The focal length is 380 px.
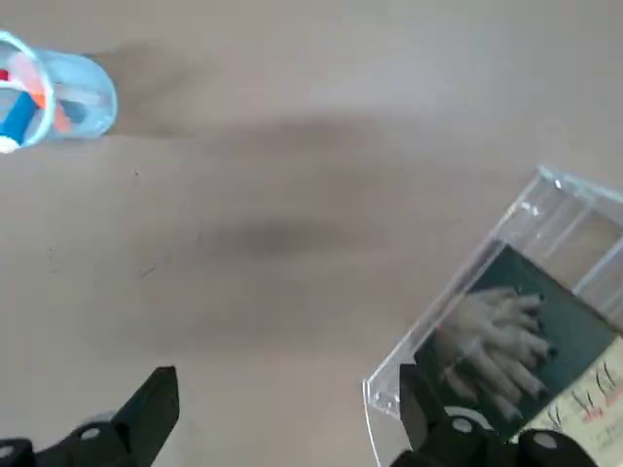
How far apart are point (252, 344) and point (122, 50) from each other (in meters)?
0.352

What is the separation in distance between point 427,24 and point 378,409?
43.1cm

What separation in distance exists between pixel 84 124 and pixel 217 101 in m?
0.126

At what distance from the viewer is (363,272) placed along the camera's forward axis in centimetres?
41.8

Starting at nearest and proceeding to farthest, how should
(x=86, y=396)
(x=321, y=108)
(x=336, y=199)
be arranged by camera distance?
(x=321, y=108) < (x=336, y=199) < (x=86, y=396)

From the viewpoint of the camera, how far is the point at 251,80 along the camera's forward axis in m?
0.369

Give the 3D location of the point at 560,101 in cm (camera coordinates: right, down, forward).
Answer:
(22.8, -12.3, 34.4)

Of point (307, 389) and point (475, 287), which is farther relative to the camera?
point (307, 389)

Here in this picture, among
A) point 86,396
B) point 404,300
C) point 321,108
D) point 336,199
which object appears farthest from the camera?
point 86,396

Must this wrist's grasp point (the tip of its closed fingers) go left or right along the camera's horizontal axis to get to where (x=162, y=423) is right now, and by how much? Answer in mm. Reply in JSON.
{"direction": "left", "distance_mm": 42}

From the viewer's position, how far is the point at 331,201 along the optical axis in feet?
1.304

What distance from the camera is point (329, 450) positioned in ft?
1.647

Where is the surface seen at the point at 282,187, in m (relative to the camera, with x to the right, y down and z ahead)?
(-0.032, -0.051, 0.398)

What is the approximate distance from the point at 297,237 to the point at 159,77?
0.216 m

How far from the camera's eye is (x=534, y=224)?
1.251 feet

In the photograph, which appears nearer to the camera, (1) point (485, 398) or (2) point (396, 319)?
(1) point (485, 398)

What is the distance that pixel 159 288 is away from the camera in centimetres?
45.3

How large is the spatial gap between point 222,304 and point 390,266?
20.3 centimetres

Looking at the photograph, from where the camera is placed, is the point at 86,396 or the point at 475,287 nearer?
the point at 475,287

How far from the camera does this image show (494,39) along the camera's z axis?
33.5 centimetres

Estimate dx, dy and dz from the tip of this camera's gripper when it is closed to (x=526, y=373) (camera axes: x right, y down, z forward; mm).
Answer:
(175, 53, 136)

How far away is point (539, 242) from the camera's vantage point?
1.267 ft

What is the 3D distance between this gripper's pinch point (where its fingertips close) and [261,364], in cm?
33.7

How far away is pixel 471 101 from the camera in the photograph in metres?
0.353

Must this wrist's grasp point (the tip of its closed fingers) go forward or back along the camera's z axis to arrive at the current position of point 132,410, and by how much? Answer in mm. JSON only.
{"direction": "back", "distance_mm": 46}

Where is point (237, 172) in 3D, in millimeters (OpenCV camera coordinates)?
(-80, -66, 399)

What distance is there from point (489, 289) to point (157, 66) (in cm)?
39.7
